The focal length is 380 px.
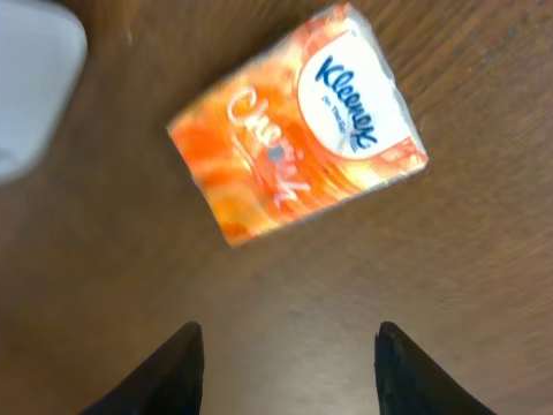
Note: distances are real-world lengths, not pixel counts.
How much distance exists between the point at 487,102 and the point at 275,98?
0.235ft

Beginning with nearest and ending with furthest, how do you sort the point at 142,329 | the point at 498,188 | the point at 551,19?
the point at 551,19, the point at 498,188, the point at 142,329

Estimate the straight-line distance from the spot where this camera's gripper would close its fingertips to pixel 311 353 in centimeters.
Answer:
9.9

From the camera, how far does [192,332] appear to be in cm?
8.7

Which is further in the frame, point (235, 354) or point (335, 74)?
point (235, 354)

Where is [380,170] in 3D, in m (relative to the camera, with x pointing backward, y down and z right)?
(-0.115, -0.012, 0.032)

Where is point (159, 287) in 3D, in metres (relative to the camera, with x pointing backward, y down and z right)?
(-0.199, 0.042, -0.062)

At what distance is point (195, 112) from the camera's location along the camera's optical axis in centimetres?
13.2

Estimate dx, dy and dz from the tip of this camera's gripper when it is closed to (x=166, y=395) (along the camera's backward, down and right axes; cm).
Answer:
(2.6, 0.0, -2.2)

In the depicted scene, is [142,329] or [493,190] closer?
[493,190]

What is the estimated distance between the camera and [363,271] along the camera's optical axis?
0.525ft

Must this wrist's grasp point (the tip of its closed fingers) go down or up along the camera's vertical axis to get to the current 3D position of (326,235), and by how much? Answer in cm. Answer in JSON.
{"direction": "up", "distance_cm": 2.3}

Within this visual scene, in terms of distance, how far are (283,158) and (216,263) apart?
0.08m

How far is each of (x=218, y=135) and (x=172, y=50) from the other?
0.05 m

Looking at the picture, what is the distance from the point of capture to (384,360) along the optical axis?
0.274 feet

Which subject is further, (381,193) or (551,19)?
(381,193)

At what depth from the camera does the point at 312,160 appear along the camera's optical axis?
0.401 ft

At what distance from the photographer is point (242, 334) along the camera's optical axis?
0.19 m

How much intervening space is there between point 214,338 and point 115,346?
0.07 meters

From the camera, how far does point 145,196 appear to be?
18.0 cm

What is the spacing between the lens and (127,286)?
206mm

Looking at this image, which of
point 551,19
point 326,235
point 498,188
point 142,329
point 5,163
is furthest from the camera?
point 142,329

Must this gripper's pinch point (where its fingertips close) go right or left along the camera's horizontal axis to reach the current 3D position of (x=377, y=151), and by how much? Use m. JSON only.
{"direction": "right", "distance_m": 0.029}

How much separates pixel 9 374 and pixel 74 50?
24.7 centimetres

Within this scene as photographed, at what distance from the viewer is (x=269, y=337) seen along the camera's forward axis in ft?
0.62

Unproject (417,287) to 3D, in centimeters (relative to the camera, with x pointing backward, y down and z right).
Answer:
(-15.5, 3.4, 5.9)

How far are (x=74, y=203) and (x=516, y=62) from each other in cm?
20.3
